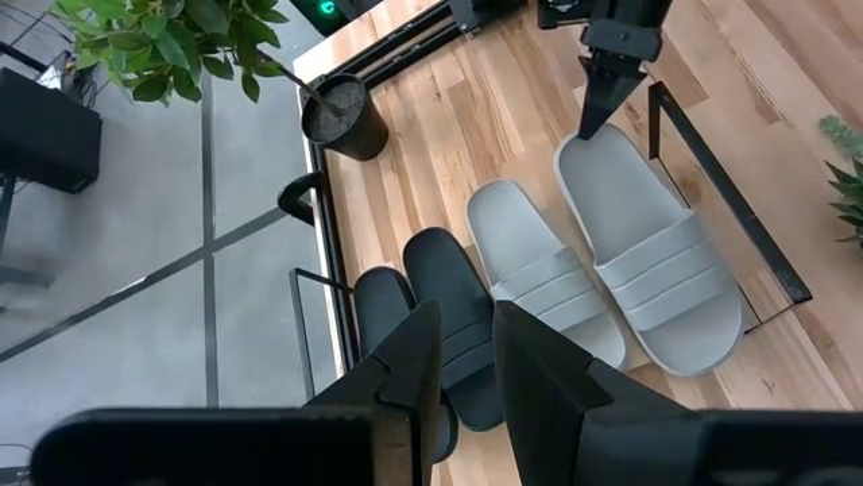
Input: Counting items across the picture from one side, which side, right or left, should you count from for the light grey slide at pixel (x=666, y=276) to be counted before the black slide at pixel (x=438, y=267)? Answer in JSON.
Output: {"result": "right"}
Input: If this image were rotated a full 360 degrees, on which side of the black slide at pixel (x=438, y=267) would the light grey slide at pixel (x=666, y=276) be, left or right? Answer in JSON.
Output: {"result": "right"}
